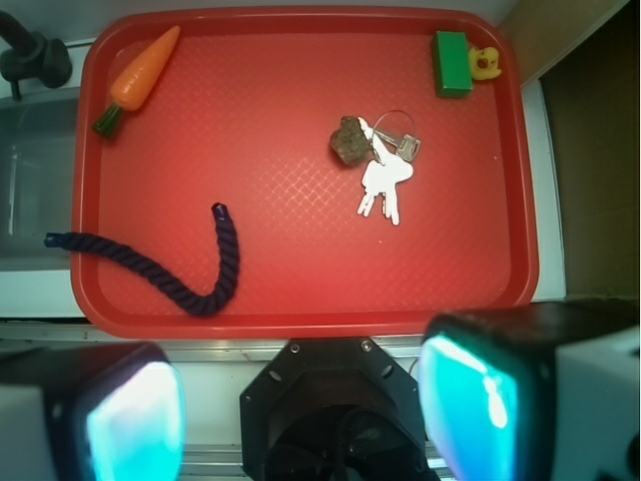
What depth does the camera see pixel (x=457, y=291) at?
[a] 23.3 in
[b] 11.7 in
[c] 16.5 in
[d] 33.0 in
[b]
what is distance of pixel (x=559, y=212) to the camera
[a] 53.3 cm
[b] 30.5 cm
[b]
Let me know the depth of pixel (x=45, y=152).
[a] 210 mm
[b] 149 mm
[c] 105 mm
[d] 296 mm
[d]
